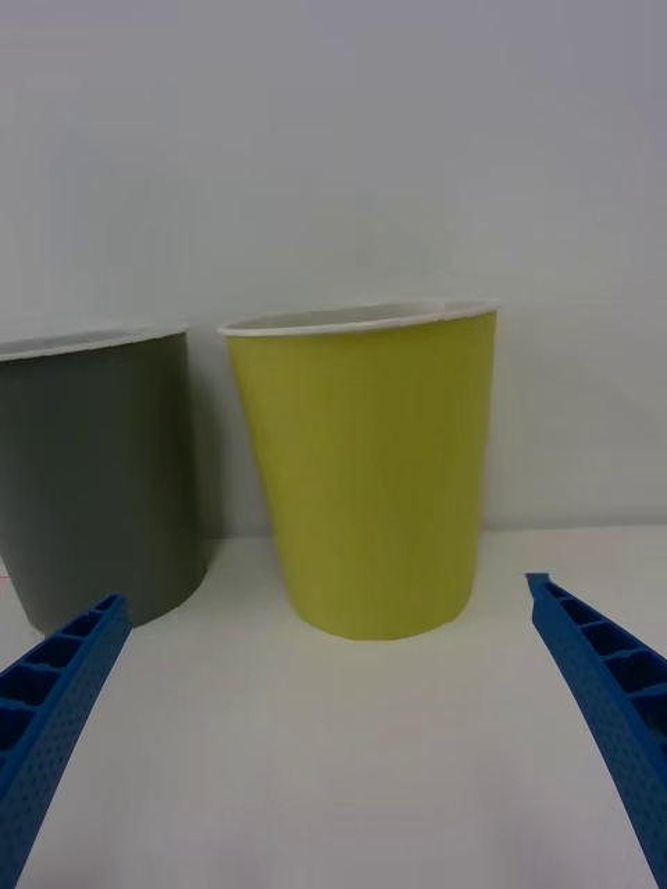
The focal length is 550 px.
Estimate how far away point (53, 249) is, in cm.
49.9
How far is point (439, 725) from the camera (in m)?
0.32
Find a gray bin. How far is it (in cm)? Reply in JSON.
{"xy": [93, 474], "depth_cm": 39.0}
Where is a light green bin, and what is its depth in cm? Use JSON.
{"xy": [363, 474], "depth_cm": 35.0}
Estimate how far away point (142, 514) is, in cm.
42.2
